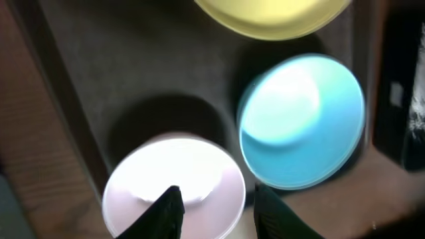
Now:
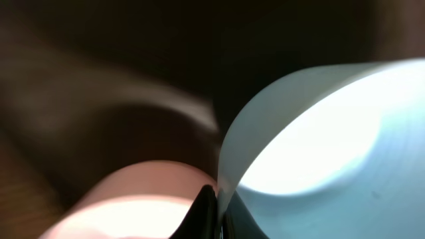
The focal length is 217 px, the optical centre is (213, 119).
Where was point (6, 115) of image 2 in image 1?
[70, 96]
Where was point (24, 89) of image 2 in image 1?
[89, 79]
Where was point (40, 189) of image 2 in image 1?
[73, 156]
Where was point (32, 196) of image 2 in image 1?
[65, 161]
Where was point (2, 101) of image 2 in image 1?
[71, 86]
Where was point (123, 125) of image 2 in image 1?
[148, 111]
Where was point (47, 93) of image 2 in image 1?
[103, 84]
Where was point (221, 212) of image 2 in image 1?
on the gripper
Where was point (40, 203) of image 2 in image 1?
[69, 168]
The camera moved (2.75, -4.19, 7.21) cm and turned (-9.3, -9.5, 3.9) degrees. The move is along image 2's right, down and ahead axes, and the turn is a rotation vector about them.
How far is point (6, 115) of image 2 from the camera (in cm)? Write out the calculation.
In image 1: (70, 96)
Lens distortion: small
Corrected for the turn = (70, 96) rotated by (9.3, 9.5, -3.9) degrees = (112, 71)
Parallax in x = 112 - 6 = 106 px
Pixels from centre = 112 - 213 = -101 px
Depth = (focal length * move right - pixels from centre * move ahead) / parallax = (217 * 2.75 - (-101) * 7.21) / 106 = (596.75 - (-728.21)) / 106 = 1324.96 / 106 = 12.5 cm
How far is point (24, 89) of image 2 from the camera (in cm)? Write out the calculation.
In image 1: (89, 79)
Lens distortion: small
Corrected for the turn = (89, 79) rotated by (9.3, 9.5, -3.9) degrees = (126, 53)
Parallax in x = 126 - 24 = 102 px
Pixels from centre = 126 - 213 = -87 px
Depth = (focal length * move right - pixels from centre * move ahead) / parallax = (217 * 2.75 - (-87) * 7.21) / 102 = (596.75 - (-627.27)) / 102 = 1224.02 / 102 = 12.0 cm
